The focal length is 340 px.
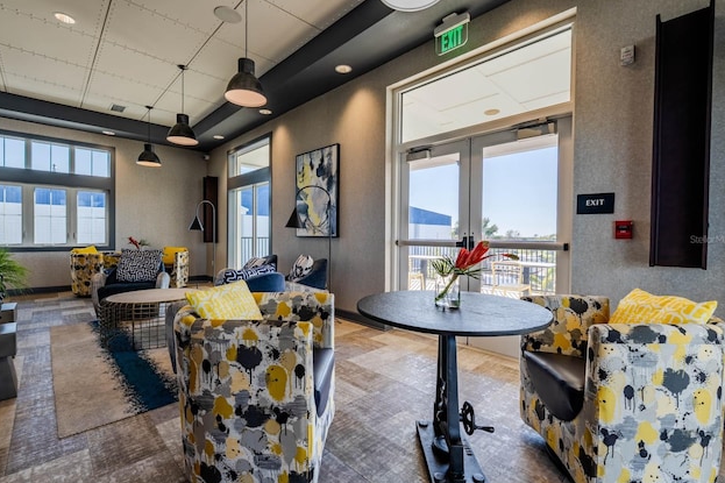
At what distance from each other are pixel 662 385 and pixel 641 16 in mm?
2507

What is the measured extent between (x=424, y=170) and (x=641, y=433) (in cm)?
313

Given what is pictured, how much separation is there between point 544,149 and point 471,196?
0.77 metres

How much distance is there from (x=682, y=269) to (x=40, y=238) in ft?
31.0

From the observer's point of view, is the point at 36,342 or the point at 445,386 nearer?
the point at 445,386

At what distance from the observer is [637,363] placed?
4.28 feet

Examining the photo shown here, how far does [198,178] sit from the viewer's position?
854cm

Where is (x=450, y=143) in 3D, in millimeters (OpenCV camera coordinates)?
(961, -1062, 3725)

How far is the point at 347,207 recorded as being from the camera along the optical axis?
15.5 ft

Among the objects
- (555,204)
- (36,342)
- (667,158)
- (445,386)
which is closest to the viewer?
(445,386)

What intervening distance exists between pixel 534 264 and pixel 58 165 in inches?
338

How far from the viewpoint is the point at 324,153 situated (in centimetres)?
501

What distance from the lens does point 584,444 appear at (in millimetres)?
1452

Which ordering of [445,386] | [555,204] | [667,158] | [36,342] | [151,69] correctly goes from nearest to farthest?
1. [445,386]
2. [667,158]
3. [555,204]
4. [36,342]
5. [151,69]

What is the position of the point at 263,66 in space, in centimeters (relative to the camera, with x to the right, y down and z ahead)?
(-139, -245, 480)

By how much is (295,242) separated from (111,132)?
468 centimetres

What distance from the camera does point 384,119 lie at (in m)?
4.17

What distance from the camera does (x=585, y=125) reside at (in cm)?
266

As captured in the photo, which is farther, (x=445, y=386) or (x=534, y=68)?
(x=534, y=68)

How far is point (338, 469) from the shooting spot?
1.74 m

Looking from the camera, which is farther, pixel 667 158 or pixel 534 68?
pixel 534 68

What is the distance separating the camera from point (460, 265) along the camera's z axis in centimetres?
175

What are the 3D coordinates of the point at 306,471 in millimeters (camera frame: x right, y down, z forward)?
(-229, 944, 1413)
